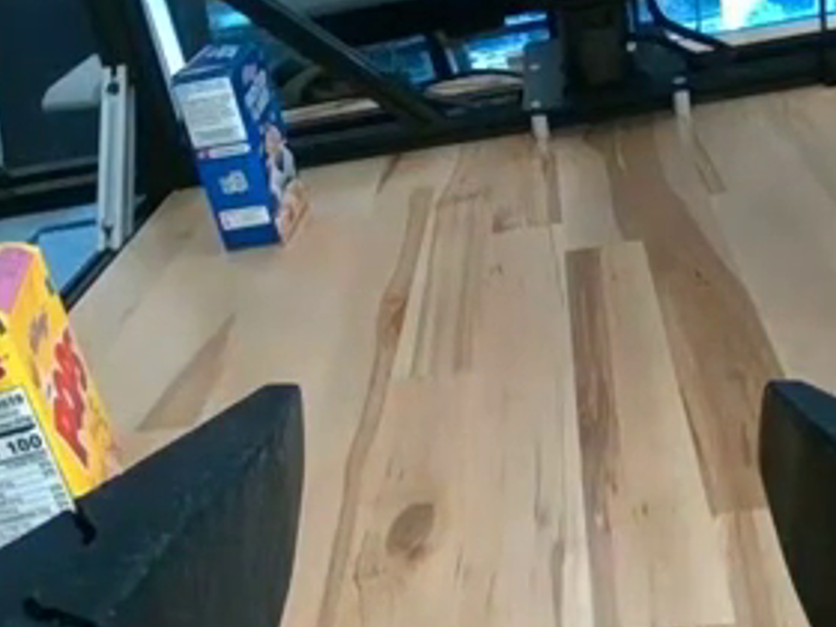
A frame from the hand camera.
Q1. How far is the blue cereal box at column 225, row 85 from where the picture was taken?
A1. Approximately 59.7 centimeters

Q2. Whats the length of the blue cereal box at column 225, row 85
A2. Approximately 13.2 centimeters

